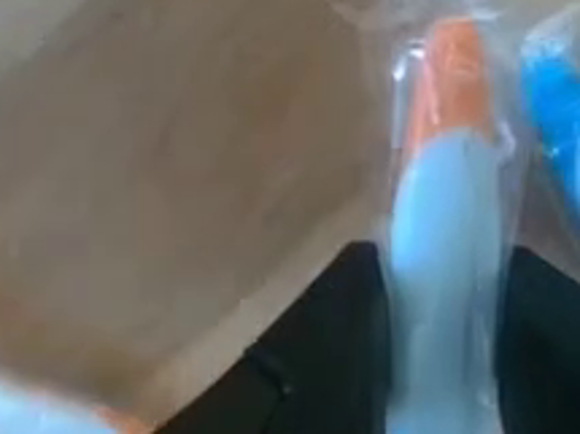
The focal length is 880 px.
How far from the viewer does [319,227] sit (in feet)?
0.379

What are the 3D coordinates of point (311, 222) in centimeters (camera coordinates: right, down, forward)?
(0.3, 0.1, 11.5)

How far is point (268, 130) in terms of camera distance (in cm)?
11.1

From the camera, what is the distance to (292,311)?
8.6 cm

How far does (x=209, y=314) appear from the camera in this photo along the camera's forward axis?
0.390ft

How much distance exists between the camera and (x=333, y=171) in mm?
113

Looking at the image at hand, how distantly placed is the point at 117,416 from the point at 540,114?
69mm

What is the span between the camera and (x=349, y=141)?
11.2 cm

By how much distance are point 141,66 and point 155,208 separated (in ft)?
0.061

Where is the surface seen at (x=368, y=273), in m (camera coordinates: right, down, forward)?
(0.009, 0.006, 0.095)

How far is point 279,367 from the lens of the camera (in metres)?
0.074

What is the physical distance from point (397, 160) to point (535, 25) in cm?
2.5

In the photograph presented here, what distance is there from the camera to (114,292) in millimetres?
117

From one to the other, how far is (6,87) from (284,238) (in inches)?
1.55

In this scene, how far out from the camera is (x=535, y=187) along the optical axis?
0.110 meters

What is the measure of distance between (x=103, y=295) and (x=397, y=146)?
43 mm

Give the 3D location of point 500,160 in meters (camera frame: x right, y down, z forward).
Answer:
(0.026, -0.007, 0.106)
